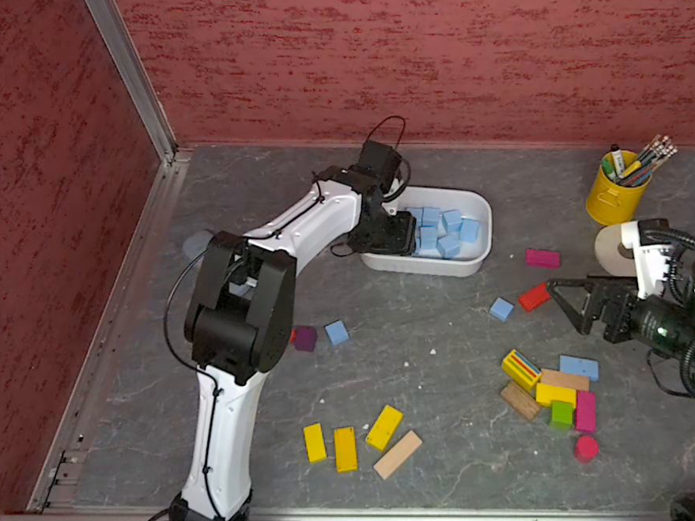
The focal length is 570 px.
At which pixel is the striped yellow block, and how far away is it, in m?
(515, 364), 0.902 m
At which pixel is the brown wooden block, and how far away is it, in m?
(515, 394), 0.884 m
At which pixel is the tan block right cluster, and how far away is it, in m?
(564, 381), 0.903 m
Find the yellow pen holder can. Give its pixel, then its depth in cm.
(621, 181), 105.0 cm
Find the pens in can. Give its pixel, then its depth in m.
(628, 169), 1.026 m
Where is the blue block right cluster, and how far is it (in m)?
(569, 365), 0.923 m
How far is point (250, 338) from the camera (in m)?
0.57
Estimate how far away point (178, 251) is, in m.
1.06
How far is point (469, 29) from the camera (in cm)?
102.8
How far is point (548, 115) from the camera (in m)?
1.19
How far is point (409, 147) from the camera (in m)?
1.25
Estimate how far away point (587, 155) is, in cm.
125.3
